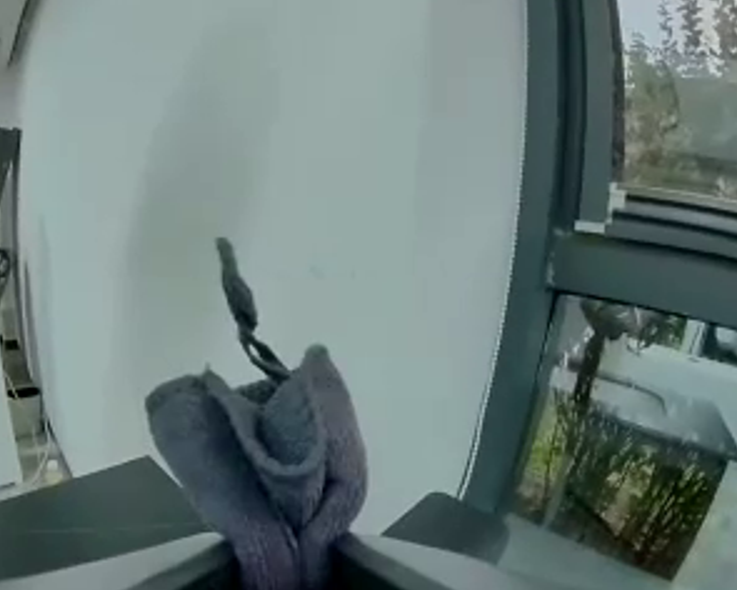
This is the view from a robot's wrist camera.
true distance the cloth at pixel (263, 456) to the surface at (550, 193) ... 16.4 in
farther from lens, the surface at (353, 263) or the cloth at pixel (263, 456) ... the surface at (353, 263)
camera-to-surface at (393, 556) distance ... 3.3 in
